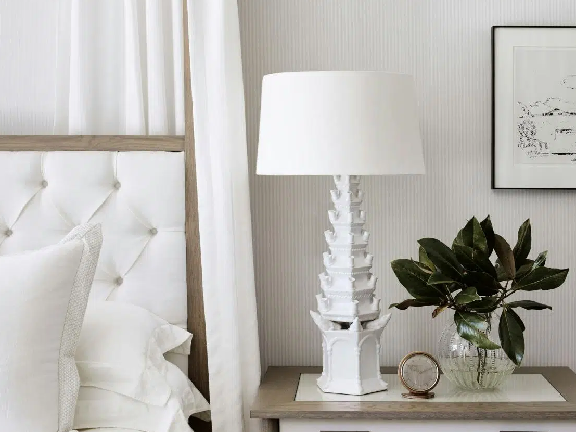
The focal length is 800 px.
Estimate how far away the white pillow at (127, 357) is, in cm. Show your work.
Edge pixels: (81, 328), (188, 355)
Physical span ≈ 27.2 cm
Apparent span = √((188 - 81)² + (355 - 328)²) = 110 px
Distance = focal length · physical span / apparent span = 800 · 27.2 / 110 = 197.8 cm
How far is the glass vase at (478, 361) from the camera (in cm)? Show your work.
Edge pixels: (493, 315), (493, 390)
Physical span ≈ 20.0 cm
Apparent span = 390 - 315 = 75 px
Distance = focal length · physical span / apparent span = 800 · 20.0 / 75 = 213.3 cm
